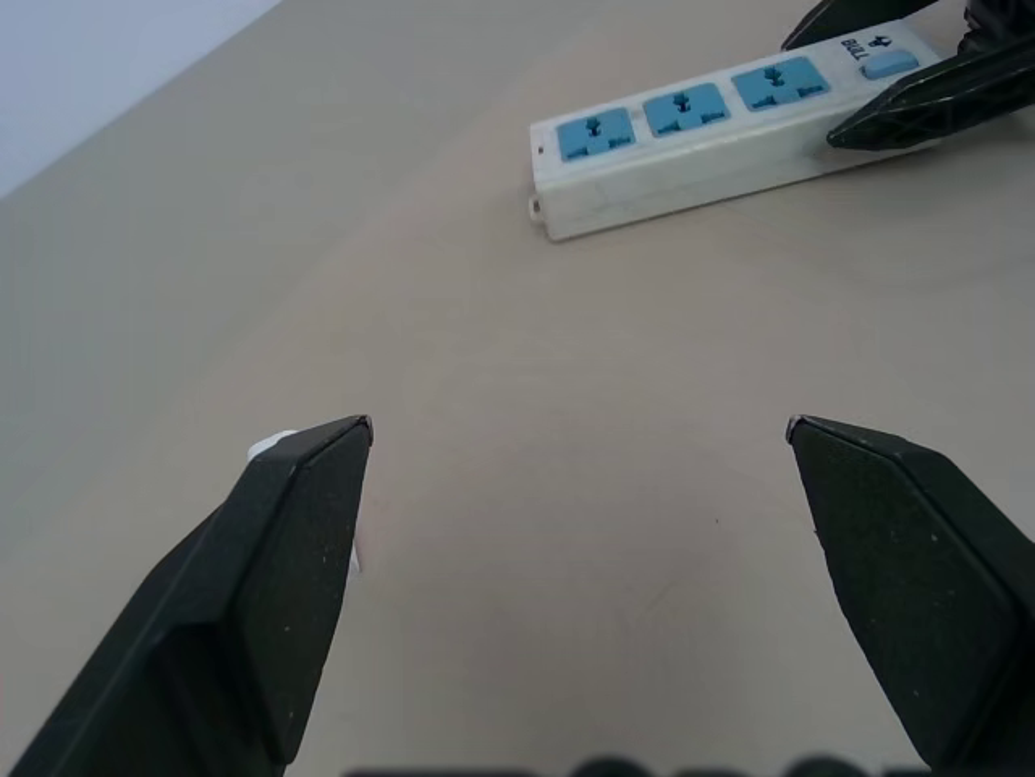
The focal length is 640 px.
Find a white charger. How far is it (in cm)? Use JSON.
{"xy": [738, 130], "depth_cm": 25.7}
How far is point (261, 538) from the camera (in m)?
0.063
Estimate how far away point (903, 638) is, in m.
0.073
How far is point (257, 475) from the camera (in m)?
0.072
